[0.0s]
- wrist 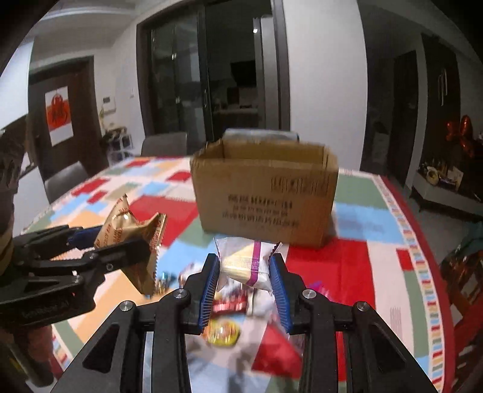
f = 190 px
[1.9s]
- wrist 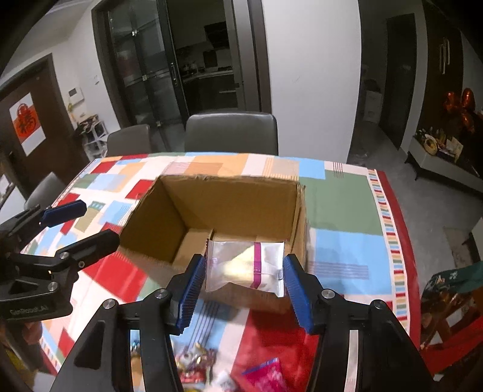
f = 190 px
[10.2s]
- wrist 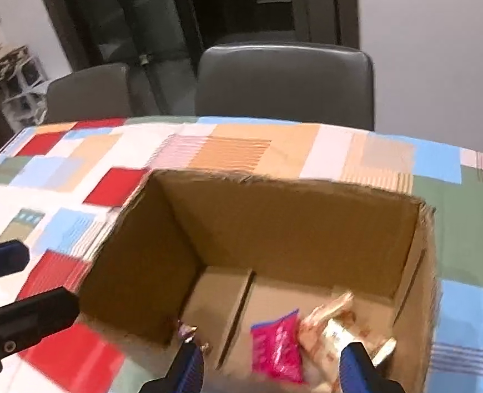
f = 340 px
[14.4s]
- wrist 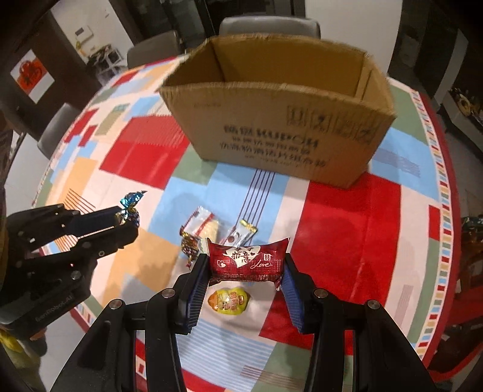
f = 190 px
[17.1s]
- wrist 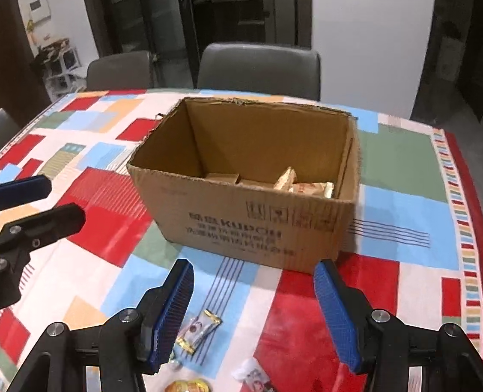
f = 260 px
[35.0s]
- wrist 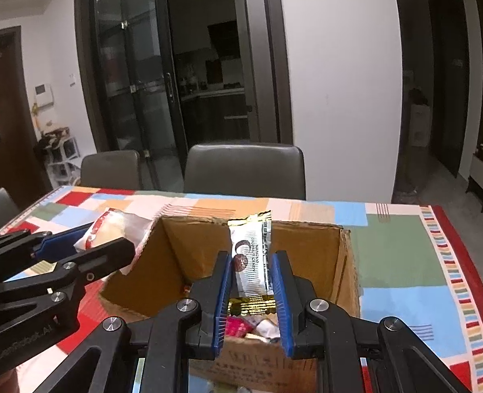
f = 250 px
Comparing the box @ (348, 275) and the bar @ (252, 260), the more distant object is the box.
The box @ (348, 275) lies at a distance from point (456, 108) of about 114.1 inches.
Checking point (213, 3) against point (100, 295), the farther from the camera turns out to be point (213, 3).
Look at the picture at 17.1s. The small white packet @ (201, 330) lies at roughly 10.8 inches from the camera.
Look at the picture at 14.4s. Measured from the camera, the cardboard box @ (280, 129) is 6.7 inches away.
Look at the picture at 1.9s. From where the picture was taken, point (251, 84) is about 46.1 inches away.
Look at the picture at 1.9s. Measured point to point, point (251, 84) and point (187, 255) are 52.0 inches apart.
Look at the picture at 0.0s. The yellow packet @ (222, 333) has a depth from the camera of 7.3 inches.
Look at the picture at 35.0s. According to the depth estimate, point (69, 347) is 10.9 inches from the camera.
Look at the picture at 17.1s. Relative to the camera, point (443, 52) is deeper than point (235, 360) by 73.0 inches.
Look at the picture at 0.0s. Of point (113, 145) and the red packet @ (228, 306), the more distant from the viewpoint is point (113, 145).
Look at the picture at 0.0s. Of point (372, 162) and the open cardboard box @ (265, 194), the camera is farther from point (372, 162).
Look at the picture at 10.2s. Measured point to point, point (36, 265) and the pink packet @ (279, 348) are 16.7 inches apart.
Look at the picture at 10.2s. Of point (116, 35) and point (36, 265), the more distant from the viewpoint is point (116, 35).
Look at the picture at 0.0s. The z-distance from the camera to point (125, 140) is 72.0 inches.
